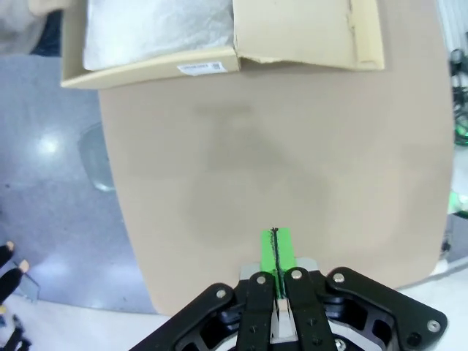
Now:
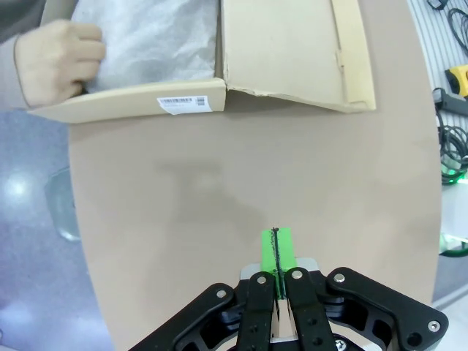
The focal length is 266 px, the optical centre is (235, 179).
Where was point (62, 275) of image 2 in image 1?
[97, 225]
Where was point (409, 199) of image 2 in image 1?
[418, 157]
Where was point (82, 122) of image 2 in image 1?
[113, 86]
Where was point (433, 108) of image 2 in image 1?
[446, 70]
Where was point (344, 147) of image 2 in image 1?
[354, 103]
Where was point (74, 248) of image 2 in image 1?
[108, 198]
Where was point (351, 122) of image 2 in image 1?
[361, 80]
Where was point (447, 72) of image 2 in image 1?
[467, 34]
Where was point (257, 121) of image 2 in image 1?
[271, 79]
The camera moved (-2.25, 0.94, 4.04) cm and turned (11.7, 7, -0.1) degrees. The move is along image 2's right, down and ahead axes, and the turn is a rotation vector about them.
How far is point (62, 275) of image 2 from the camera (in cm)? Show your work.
Same point in image 1: (97, 225)
Lens distortion: too large to triangulate
Depth by eye ≈ 122.7 cm
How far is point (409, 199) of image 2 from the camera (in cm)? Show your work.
Same point in image 1: (418, 157)
Lens distortion: too large to triangulate
Depth by eye ≈ 37.4 cm
